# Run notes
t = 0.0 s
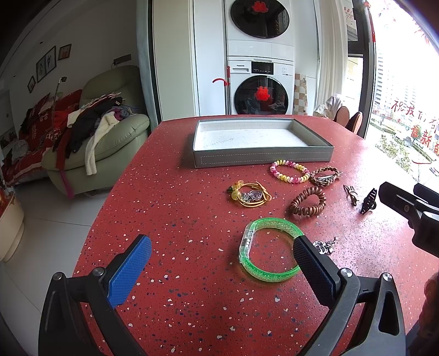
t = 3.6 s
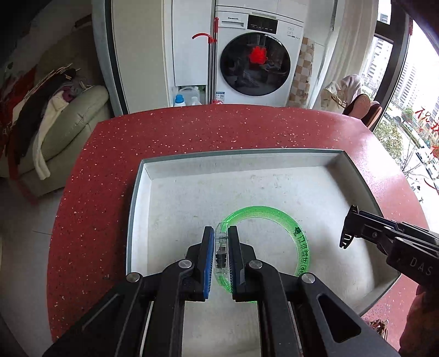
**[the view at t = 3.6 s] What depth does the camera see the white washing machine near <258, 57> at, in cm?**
85.8

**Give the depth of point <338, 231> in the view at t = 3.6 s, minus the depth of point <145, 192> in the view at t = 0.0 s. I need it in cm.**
-9.3

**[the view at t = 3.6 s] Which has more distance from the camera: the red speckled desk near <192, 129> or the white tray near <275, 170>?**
red speckled desk

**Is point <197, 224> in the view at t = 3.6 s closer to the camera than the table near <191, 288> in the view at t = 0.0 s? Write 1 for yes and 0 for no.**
0

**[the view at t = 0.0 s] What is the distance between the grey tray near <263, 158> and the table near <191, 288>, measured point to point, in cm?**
24.2

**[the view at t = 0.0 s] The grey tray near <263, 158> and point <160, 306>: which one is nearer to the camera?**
point <160, 306>

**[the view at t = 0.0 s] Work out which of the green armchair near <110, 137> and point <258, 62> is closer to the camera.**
green armchair near <110, 137>

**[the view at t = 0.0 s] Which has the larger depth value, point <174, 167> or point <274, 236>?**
point <174, 167>

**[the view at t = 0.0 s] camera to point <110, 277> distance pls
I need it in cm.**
6.0

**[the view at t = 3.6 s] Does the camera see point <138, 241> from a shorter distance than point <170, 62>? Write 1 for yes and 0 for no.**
1

